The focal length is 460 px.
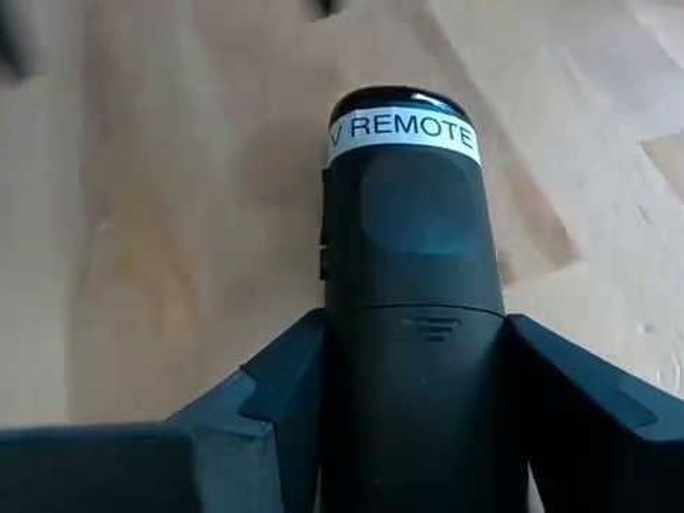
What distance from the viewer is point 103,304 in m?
0.121

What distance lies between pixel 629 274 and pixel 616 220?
0.019 metres

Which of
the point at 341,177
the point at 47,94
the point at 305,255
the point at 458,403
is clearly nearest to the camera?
the point at 458,403

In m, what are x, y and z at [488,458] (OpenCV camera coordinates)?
(0.026, 0.035, 0.079)

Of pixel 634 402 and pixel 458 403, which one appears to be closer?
pixel 634 402

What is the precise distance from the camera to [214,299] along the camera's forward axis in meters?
0.123

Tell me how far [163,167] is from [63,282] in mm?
41

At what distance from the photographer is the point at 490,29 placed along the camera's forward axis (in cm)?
17.7

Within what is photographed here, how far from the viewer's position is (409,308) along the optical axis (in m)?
0.088

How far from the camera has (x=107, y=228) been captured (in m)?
0.131

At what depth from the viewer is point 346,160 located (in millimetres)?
109

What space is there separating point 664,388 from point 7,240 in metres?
0.178

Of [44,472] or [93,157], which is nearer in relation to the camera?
[44,472]

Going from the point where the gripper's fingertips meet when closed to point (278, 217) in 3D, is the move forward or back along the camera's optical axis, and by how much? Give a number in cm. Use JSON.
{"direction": "forward", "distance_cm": 2.7}

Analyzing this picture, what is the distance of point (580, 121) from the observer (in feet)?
0.517

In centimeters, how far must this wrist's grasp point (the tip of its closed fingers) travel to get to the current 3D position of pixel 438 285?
2.2

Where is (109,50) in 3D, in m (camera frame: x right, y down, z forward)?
(-0.077, -0.069, 0.161)

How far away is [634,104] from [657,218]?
1.99 inches

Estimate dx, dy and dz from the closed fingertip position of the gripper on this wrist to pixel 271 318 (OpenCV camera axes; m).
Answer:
(-0.039, -0.003, 0.013)

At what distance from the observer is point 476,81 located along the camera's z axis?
6.43 inches

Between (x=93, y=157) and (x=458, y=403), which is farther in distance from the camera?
(x=93, y=157)

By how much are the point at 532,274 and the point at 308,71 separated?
0.101 metres

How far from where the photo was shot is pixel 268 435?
62 mm

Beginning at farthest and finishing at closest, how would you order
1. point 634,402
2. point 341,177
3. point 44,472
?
point 341,177, point 634,402, point 44,472

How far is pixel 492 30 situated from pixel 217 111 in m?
0.110

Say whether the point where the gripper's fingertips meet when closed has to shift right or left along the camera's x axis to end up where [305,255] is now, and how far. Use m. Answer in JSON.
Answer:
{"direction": "left", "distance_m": 0.031}

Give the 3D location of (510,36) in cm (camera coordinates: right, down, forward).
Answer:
(6.6, -8.6, 17.6)
